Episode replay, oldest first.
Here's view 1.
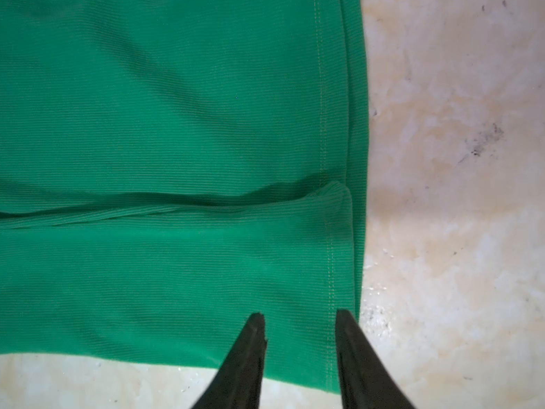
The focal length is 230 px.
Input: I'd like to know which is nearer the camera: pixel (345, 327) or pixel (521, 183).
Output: pixel (345, 327)
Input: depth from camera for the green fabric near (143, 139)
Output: 16.0 centimetres
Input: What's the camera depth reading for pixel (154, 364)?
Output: 17.9 centimetres
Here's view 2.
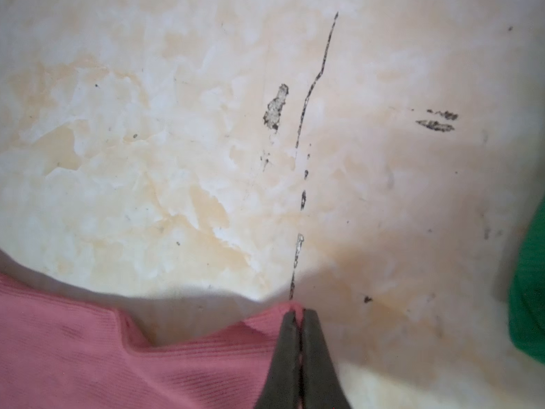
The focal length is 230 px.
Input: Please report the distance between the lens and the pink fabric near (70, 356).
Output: 15.1 centimetres
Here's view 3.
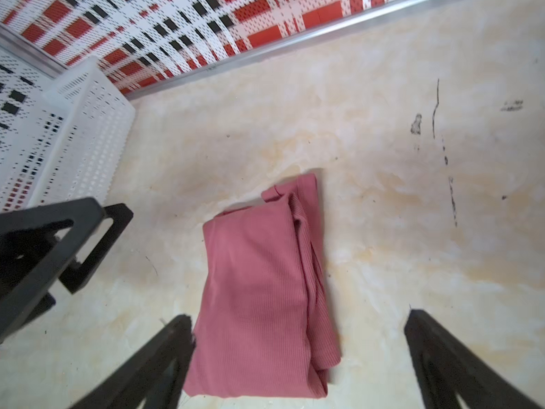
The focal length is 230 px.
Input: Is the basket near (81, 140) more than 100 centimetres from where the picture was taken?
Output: no
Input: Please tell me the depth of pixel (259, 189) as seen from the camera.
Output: 30.7 centimetres
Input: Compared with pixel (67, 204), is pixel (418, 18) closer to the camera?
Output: no
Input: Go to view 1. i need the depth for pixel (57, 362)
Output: 19.6 centimetres
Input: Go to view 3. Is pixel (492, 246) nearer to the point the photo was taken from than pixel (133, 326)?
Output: yes
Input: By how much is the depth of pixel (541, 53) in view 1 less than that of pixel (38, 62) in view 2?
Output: 6.3 centimetres
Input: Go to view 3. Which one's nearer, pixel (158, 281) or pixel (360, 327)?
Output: pixel (360, 327)
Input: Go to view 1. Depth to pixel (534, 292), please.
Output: 12.7 centimetres
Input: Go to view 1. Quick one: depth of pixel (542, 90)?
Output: 11.3 centimetres
